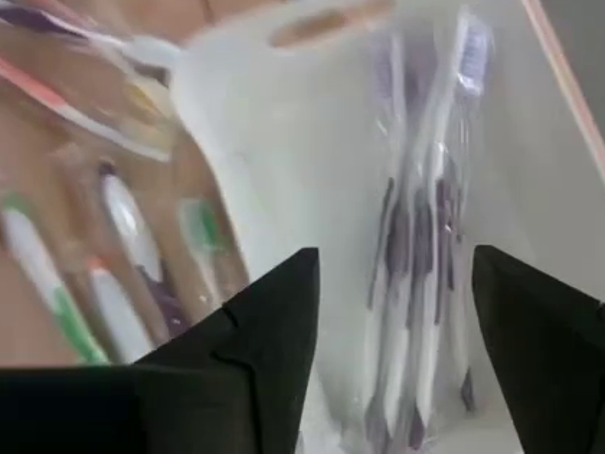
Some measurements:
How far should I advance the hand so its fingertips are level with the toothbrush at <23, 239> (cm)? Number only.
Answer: 11.4
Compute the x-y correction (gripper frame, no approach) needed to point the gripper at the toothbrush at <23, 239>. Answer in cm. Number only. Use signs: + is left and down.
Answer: (+18.1, +5.0)
